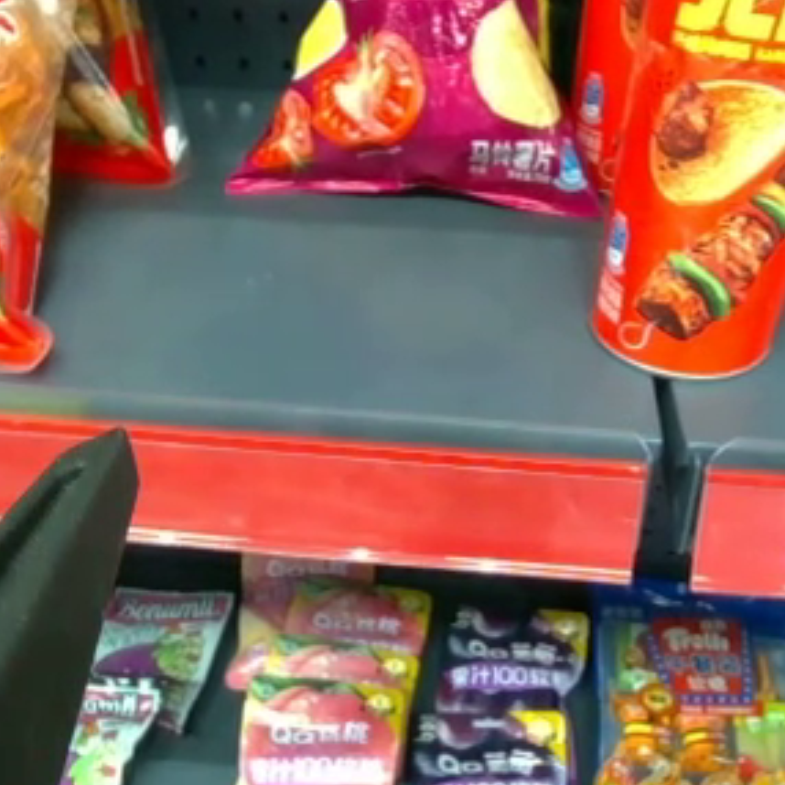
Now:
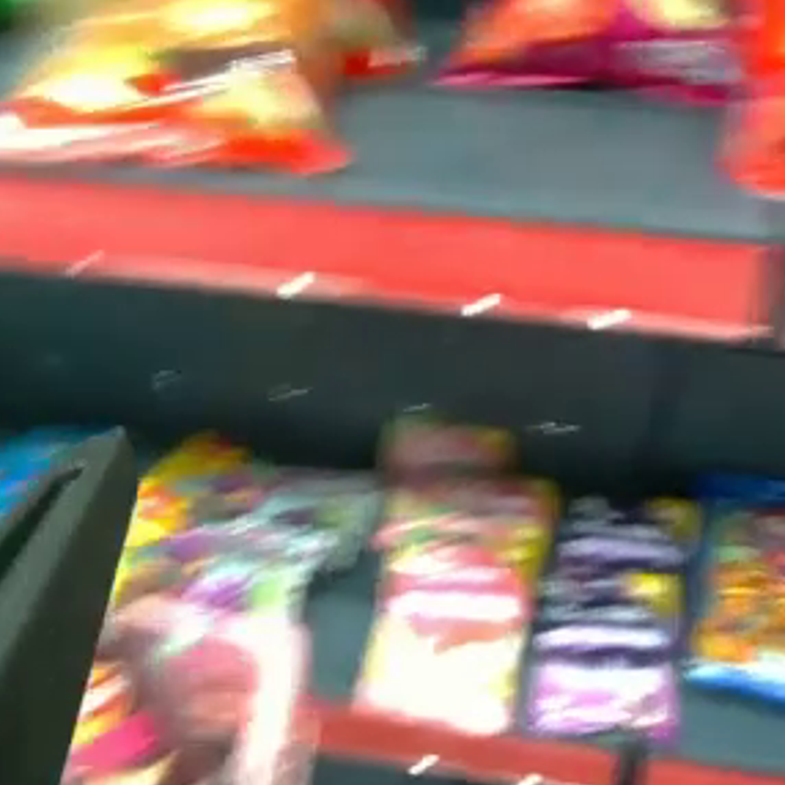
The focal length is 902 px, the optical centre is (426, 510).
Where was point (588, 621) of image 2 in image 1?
[470, 776]
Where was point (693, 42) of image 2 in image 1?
[533, 142]
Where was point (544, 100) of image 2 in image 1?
[355, 215]
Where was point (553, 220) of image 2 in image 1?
[349, 437]
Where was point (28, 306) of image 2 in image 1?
out of view
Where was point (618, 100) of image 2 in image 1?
[454, 211]
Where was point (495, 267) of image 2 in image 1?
[275, 500]
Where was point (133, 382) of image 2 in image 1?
out of view
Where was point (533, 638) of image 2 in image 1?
out of view
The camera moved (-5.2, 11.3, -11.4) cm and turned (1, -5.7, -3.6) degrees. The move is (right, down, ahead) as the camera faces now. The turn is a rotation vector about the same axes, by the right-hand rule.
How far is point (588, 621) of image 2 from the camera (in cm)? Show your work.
Match in image 1: (470, 776)
Lens distortion: small
Without the rotation = (470, 776) rotated by (-1, 5.7, 3.6) degrees = (543, 801)
Shift in y = 801 - 621 = 180 px
Pixels from centre = 801 - 510 = 291 px
Depth = (focal length · move down - pixels from centre · move ahead) / shift = (902 · 11.3 - 291 · (-11.4)) / 180 = (10192.6 - (-3317.4)) / 180 = 13510 / 180 = 75.1 cm
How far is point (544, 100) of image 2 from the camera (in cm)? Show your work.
Match in image 1: (355, 215)
Lens distortion: small
Without the rotation = (355, 215) rotated by (-1, 5.7, 3.6) degrees = (463, 232)
Shift in y = 232 - 100 = 132 px
Pixels from centre = 232 - 510 = -278 px
Depth = (focal length · move down - pixels from centre · move ahead) / shift = (902 · 11.3 - (-278) · (-11.4)) / 132 = (10192.6 - 3169.2) / 132 = 7023.4 / 132 = 53.2 cm
